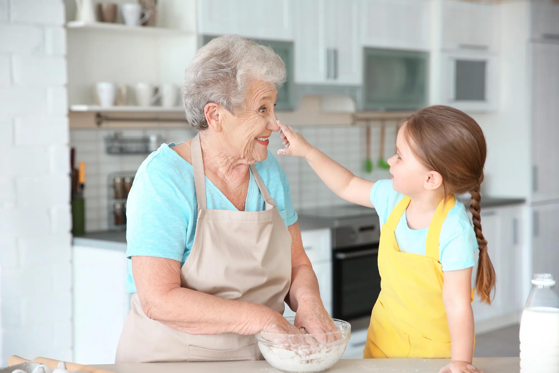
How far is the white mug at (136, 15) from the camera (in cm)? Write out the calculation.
Opposite edges: (121, 15), (148, 15)
Actual size: about 13.0 cm
Size in pixels = 148 - 121 = 27 px
Focal length: about 650 px
Distance = focal length * actual size / size in pixels = 650 * 13.0 / 27 = 313.0 cm
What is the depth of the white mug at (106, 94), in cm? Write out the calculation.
Opposite edges: (105, 81), (105, 107)
Actual size: about 11.9 cm
Size in pixels = 107 - 81 = 26 px
Distance = focal length * actual size / size in pixels = 650 * 11.9 / 26 = 297.5 cm
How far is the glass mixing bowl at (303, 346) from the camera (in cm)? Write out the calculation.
Opposite edges: (258, 347), (350, 331)
Actual size: about 19.4 cm
Size in pixels = sqrt((350 - 258)^2 + (347 - 331)^2) = 93 px
Distance = focal length * actual size / size in pixels = 650 * 19.4 / 93 = 135.6 cm
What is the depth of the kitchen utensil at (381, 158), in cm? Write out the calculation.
Opposite edges: (381, 122), (385, 169)
Actual size: about 33.7 cm
Size in pixels = sqrt((385 - 381)^2 + (169 - 122)^2) = 47 px
Distance = focal length * actual size / size in pixels = 650 * 33.7 / 47 = 466.1 cm
